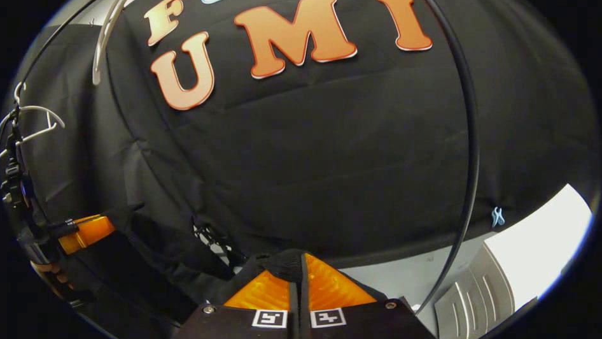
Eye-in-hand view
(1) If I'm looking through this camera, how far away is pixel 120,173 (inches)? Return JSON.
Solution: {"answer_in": 25.9}
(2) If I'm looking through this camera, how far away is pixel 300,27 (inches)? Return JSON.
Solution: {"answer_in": 20.2}
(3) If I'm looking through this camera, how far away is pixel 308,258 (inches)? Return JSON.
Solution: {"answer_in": 5.1}
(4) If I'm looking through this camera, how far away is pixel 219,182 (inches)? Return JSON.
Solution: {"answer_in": 32.7}
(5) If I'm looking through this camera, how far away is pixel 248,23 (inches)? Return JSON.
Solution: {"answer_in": 20.1}
